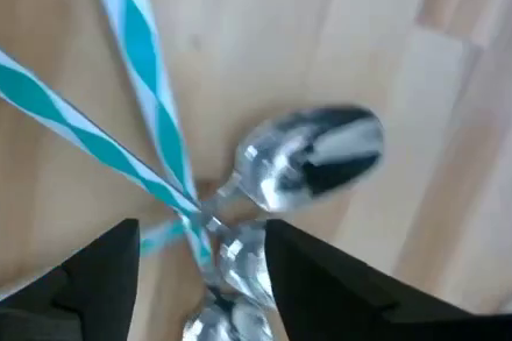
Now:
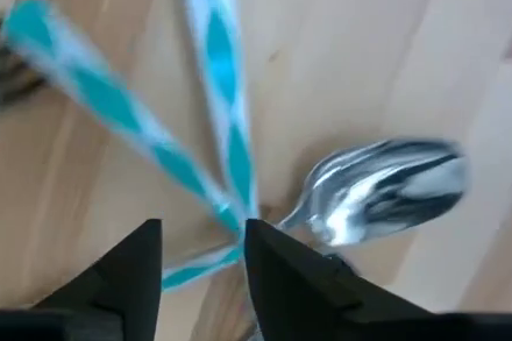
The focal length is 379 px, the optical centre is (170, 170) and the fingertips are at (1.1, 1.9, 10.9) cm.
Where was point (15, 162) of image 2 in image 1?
out of view
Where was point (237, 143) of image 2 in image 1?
[168, 127]
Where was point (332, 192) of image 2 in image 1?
[260, 163]
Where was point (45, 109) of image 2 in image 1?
out of view
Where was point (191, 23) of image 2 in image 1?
[108, 18]
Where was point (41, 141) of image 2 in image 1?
out of view
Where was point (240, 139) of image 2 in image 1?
[170, 123]
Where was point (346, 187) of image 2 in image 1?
[273, 157]
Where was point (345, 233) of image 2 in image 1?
[279, 199]
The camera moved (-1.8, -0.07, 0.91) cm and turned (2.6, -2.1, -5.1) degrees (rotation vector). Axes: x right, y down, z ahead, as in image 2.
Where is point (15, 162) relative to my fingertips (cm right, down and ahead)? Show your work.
Match in image 1: out of view, so can't triangulate
Estimated depth ≈ 12.3 cm
Right of the camera = (x - centre x) * depth / focal length = (15 - 170) * 12.3 / 379 = -5.0 cm
Down from the camera = (y - centre y) * depth / focal length = (162 - 170) * 12.3 / 379 = -0.3 cm
Offset = (right, down, depth) - fingertips = (-5.0, -0.3, 12.3) - (1.1, 1.9, 10.9) = (-6.1, -2.2, 1.4) cm
Is that point where the fingertips would close? no
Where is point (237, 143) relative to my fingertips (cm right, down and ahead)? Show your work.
Match in image 1: (168, 127)
Lens distortion: small
Corrected for the turn = (168, 127) rotated by (-2.6, 2.1, 5.1) degrees = (185, 145)
Disparity in x = 185 - 237 = -52 px
Pixels from centre = 185 - 170 = 15 px
Depth = (focal length * move right - pixels from centre * move ahead) / disparity = (379 * (-1.8) - 15 * 0.91) / (-52) = (-682.2 - 13.65) / (-52) = -695.85 / (-52) = 13.4 cm
Right of the camera = (x - centre x) * depth / focal length = (237 - 170) * 13.4 / 379 = 2.4 cm
Down from the camera = (y - centre y) * depth / focal length = (143 - 170) * 13.4 / 379 = -1.0 cm
Offset = (right, down, depth) - fingertips = (2.4, -1.0, 13.4) - (1.1, 1.9, 10.9) = (1.3, -2.9, 2.5) cm
Is that point where the fingertips would close? no
